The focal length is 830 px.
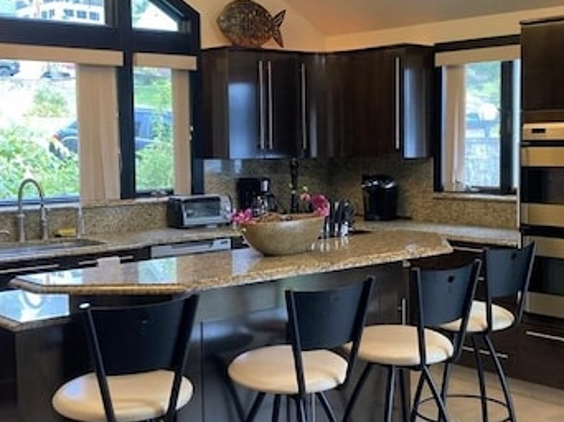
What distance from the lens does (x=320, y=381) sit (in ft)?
9.44

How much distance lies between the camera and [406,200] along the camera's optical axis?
6.26 meters

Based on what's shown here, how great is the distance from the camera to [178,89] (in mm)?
6063

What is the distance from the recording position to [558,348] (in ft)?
15.5

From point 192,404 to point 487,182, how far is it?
329cm

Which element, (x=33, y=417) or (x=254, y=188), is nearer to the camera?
(x=33, y=417)

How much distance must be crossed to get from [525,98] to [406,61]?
1.20m

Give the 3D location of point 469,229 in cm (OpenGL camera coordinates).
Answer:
(125, -13, -548)

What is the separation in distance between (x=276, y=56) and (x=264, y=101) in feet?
1.13

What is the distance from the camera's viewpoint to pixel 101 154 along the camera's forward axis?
5.69m

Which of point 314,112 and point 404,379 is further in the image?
point 314,112

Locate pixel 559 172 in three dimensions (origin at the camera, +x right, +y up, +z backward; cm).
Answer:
(158, 22, -465)

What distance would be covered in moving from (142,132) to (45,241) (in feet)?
3.55

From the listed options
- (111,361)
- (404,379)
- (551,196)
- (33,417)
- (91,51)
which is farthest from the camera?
(91,51)

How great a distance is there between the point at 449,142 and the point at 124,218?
2362 mm

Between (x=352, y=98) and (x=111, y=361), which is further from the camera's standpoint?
(x=352, y=98)

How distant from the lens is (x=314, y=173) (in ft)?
22.1

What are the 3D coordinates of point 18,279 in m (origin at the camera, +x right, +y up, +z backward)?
(-0.95, -0.25, -3.04)

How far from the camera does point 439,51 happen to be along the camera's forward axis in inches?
230

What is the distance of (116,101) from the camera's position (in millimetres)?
5763

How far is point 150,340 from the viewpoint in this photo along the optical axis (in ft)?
8.46

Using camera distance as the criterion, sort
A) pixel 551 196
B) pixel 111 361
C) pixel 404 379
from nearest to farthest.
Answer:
1. pixel 111 361
2. pixel 404 379
3. pixel 551 196

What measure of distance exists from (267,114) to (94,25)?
136 cm
